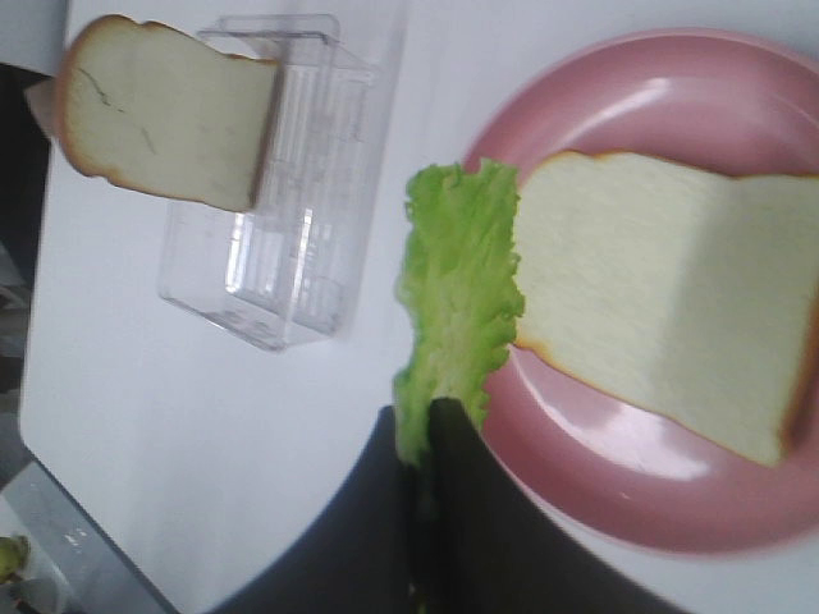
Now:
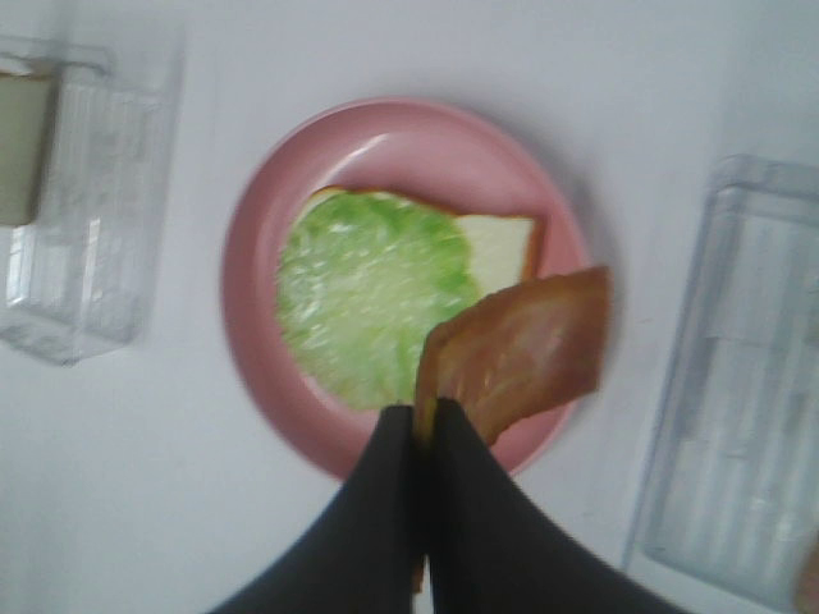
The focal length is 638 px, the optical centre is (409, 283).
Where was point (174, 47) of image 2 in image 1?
[395, 20]
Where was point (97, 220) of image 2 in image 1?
[311, 205]
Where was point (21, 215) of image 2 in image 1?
[243, 201]
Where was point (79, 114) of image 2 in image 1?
[301, 99]
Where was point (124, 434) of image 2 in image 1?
[323, 428]
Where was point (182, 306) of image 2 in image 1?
[387, 295]
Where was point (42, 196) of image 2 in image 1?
[263, 182]
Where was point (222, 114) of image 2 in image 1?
[440, 85]
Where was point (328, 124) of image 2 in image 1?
[565, 78]
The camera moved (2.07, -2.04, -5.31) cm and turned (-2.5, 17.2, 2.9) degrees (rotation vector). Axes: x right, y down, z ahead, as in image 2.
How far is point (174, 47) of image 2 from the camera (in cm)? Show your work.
In image 1: (395, 20)
Lens distortion: small
With the camera's turn undone = (395, 20) rotated by (2.5, -17.2, -2.9) degrees = (178, -24)
Parallax in y = -24 - 47 = -71 px
Pixels from centre = -24 - 283 = -307 px
Depth = (focal length * move down - pixels from centre * move ahead) / parallax = (638 * (-2.04) - (-307) * (-5.31)) / (-71) = (-1301.52 - 1630.17) / (-71) = -2931.69 / (-71) = 41.3 cm
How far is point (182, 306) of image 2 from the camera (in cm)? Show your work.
In image 1: (387, 295)
Lens distortion: small
With the camera's turn undone = (387, 295) rotated by (2.5, -17.2, -2.9) degrees = (187, 273)
Parallax in y = 273 - 306 = -33 px
Pixels from centre = 273 - 283 = -10 px
Depth = (focal length * move down - pixels from centre * move ahead) / parallax = (638 * (-2.04) - (-10) * (-5.31)) / (-33) = (-1301.52 - 53.1) / (-33) = -1354.62 / (-33) = 41.0 cm
